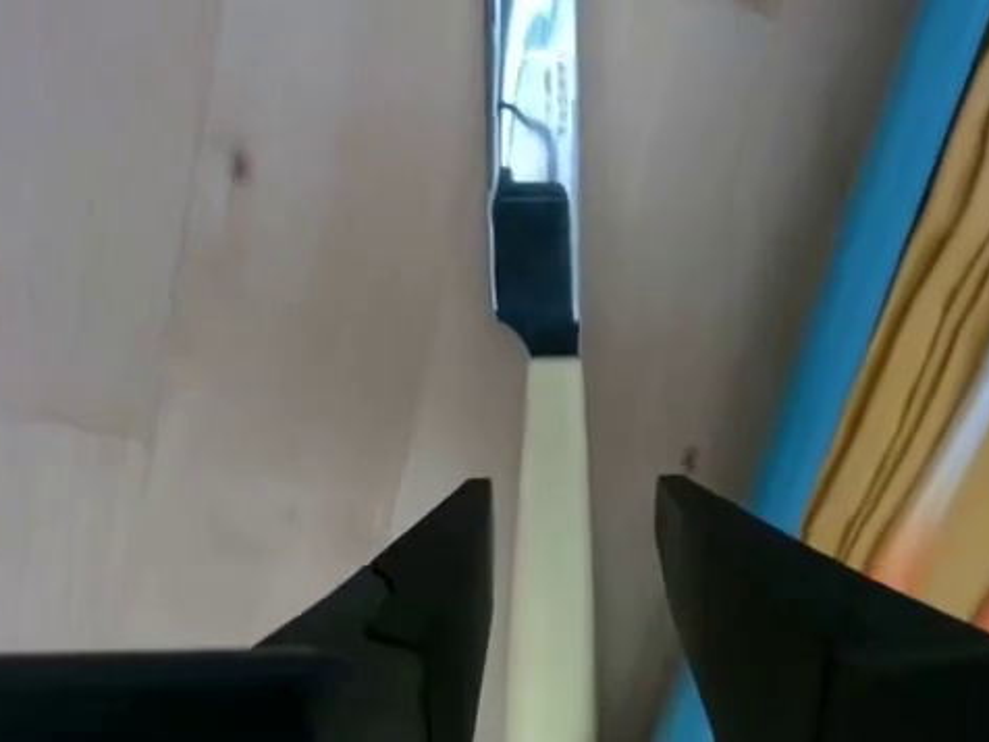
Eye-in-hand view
1. What's the remaining forward stroke to the cream-handled steel knife near column 543, row 416, in meters?
0.020
2. How far must the arm move sideways so the gripper is aligned with the cream-handled steel knife near column 543, row 416, in meters? Use signs: + is right.
-0.003
